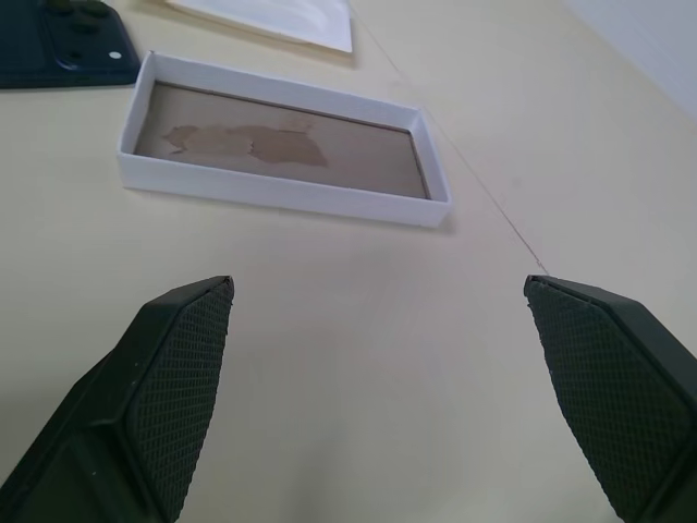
What is the true length of the white box, not its size in pixels? Round it.
Answer:
I make the white box about 17 cm.
I want to know how far the white box is from the camera. Round it.
Answer:
Around 20 cm.
